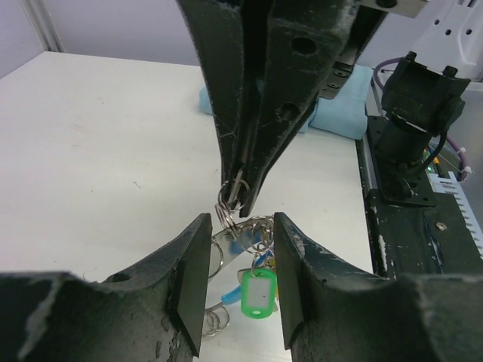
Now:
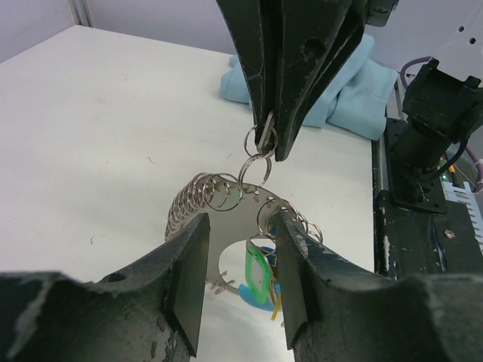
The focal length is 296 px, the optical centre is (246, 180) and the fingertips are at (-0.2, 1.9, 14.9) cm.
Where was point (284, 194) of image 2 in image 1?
[275, 204]
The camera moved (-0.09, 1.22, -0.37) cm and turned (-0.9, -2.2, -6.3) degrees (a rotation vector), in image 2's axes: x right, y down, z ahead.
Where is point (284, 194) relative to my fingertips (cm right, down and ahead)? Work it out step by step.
Match in image 1: (275, 204)
Lens distortion: small
With the camera's turn undone = (275, 204) rotated by (0.9, 2.2, 6.3) degrees = (284, 203)
Disparity in y = 203 - 194 = 9 px, too small to triangulate
Depth by eye ~ 38.7 cm
Right of the camera = (x - centre x) * depth / focal length = (284 - 246) * 38.7 / 296 = 5.0 cm
Down from the camera = (y - centre y) * depth / focal length = (194 - 180) * 38.7 / 296 = 1.8 cm
From the fingertips = (right, down, depth) - fingertips = (5.0, 1.8, 38.7) - (-0.2, 1.9, 14.9) = (5.2, -0.1, 23.8) cm
Between the fingers? no
